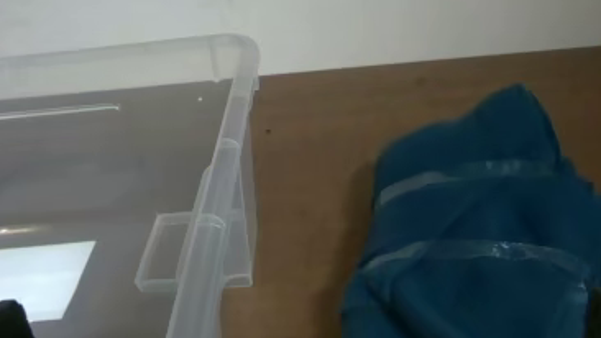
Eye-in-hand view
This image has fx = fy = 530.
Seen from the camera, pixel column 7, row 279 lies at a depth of 36.4 cm.
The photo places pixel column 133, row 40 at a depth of 60.5 cm.
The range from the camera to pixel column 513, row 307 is 24.2 cm.
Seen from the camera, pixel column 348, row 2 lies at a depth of 58.0 cm.
